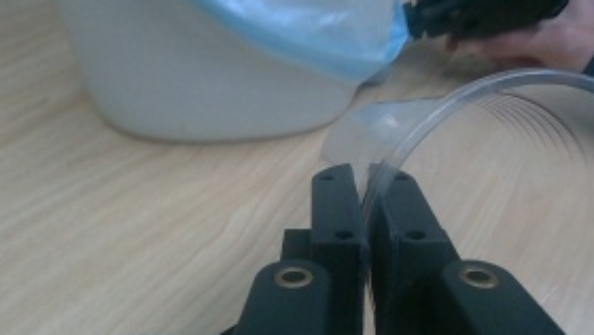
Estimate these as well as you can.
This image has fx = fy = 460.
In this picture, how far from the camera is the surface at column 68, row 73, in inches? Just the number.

12.9

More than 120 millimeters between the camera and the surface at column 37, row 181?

Yes.

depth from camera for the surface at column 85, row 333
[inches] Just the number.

8.1

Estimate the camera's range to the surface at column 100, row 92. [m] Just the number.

0.272

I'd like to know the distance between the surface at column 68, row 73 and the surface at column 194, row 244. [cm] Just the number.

17.1

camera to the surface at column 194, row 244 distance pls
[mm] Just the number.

243

